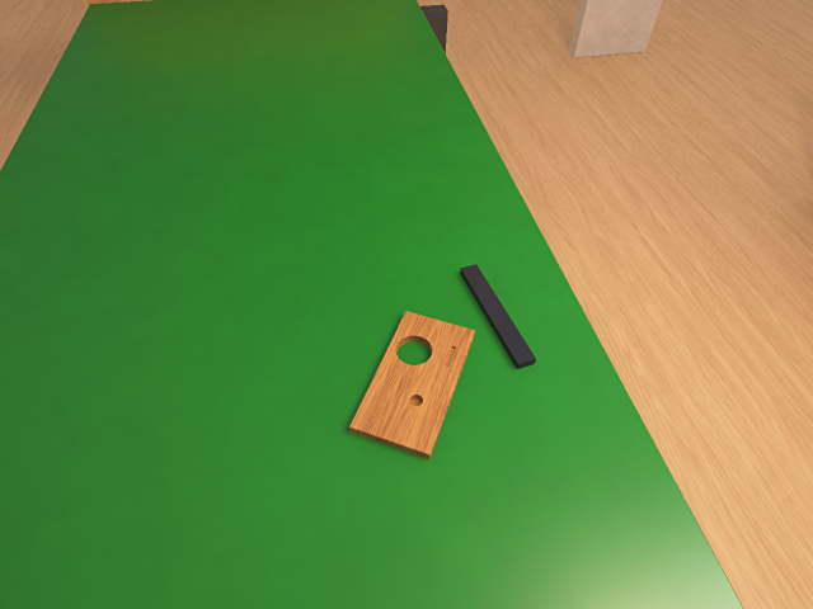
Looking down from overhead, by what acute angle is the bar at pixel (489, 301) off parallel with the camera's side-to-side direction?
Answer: ~70 degrees
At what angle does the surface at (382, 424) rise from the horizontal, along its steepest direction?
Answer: ~0 degrees
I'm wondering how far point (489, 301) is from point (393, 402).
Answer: ~188 millimetres
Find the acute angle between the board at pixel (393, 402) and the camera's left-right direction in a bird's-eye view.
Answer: ~70 degrees
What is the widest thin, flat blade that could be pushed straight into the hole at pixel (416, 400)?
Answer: ~15 millimetres
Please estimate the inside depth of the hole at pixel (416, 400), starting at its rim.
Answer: ~8 millimetres
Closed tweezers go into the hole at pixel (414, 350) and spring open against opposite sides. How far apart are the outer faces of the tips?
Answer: ~42 millimetres
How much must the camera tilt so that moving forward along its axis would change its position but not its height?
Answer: ~49 degrees
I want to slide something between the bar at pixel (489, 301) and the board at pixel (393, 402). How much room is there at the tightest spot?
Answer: ~26 millimetres
